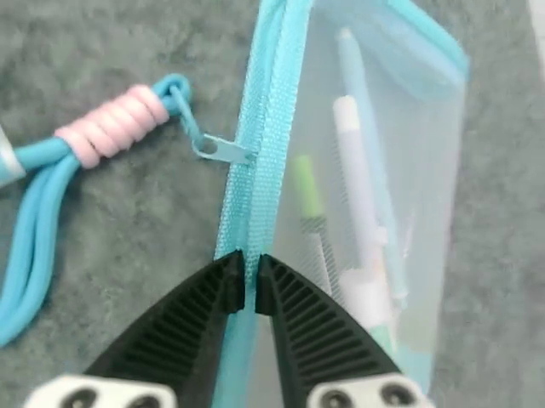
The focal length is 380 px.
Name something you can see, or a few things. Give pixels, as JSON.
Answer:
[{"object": "turquoise zipper band", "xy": [256, 170]}, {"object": "white marker", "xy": [358, 170]}]

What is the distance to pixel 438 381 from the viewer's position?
0.761 feet

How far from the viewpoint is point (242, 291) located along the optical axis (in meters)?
0.12

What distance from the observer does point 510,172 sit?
0.28 metres

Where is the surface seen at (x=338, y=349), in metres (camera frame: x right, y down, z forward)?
(0.013, 0.034, 0.090)

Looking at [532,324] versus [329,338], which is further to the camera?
[532,324]

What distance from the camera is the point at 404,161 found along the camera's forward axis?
20.9 cm

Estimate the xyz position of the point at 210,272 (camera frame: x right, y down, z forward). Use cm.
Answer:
(-2.1, 2.0, 11.5)

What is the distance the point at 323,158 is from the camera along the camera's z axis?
0.18 m

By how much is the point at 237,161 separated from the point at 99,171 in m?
0.05

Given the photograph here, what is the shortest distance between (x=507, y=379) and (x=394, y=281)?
0.492ft

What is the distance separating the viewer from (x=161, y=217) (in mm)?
146

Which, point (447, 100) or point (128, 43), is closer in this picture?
point (128, 43)

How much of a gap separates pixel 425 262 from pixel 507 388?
0.14 m

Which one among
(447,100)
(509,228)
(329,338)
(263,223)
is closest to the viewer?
(329,338)

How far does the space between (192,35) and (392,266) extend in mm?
146

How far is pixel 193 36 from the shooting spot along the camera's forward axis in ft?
0.50

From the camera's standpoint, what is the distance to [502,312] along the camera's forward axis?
10.68 inches
